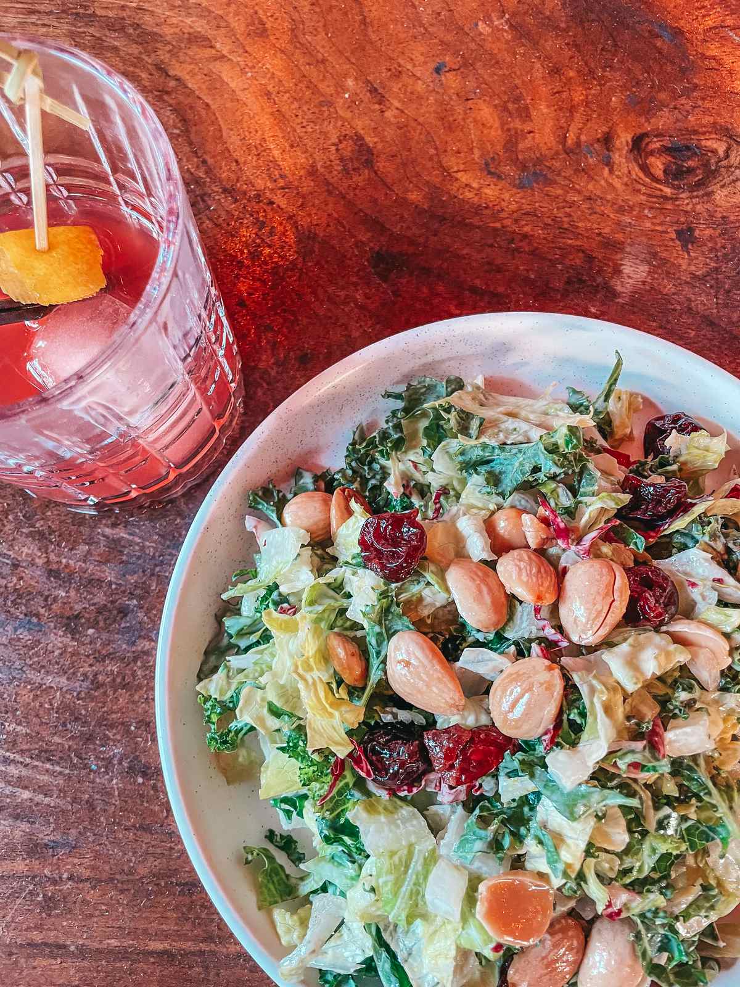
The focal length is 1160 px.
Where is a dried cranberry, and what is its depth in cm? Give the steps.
Position in the image: (466, 752)
Edge pixels: (429, 756), (514, 745)
Size in pixels = √((514 - 429)² + (756 - 745)²) = 86 px
Actual size ≈ 2.0 cm
Depth = focal length · actual size / size in pixels = 1160 · 2.0 / 86 = 27.0 cm
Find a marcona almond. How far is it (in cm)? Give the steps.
Position in the image: (593, 600)
Edge pixels: (578, 644), (606, 559)
Size in pixels = √((606 - 578)² + (644 - 559)²) = 89 px
Actual size ≈ 2.2 cm
Depth = focal length · actual size / size in pixels = 1160 · 2.2 / 89 = 28.7 cm
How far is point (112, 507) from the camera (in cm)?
34.1
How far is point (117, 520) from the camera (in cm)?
34.4
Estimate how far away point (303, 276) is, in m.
0.353
